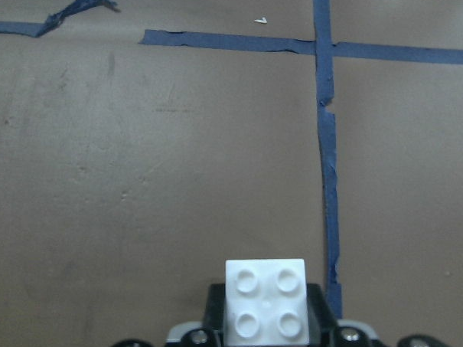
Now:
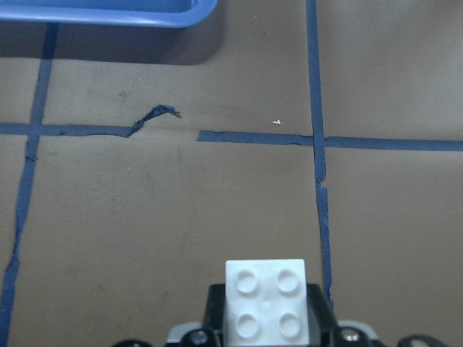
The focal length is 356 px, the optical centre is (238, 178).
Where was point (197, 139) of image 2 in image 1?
[140, 42]
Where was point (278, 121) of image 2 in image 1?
[264, 19]
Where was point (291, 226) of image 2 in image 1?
[279, 168]
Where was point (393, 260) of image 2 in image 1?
[439, 223]
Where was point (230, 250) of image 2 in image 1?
[182, 201]
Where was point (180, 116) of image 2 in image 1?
[118, 9]
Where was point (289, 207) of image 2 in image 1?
[276, 141]
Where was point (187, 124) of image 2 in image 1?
[128, 21]
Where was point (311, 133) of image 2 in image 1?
[312, 37]
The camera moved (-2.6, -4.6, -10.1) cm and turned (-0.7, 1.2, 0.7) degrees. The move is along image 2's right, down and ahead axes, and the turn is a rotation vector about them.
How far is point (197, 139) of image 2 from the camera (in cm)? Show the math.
Match in image 1: (140, 42)
Lens distortion: small
With the camera's turn undone = (140, 42) rotated by (0.7, -1.2, -0.7) degrees = (130, 37)
Shift in y = 37 - 139 = -102 px
Pixels from centre = 37 - 178 = -141 px
Depth = (focal length × move down - pixels from centre × move ahead) / shift = (356 × (-4.6) - (-141) × (-10.1)) / (-102) = (-1637.6 - 1424.1) / (-102) = -3061.7 / (-102) = 30.0 cm
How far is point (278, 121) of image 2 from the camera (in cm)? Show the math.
Match in image 1: (264, 19)
Lens distortion: small
With the camera's turn undone = (264, 19) rotated by (0.7, -1.2, -0.7) degrees = (255, 14)
Shift in y = 14 - 121 = -107 px
Pixels from centre = 14 - 178 = -164 px
Depth = (focal length × move down - pixels from centre × move ahead) / shift = (356 × (-4.6) - (-164) × (-10.1)) / (-107) = (-1637.6 - 1656.4) / (-107) = -3294 / (-107) = 30.8 cm
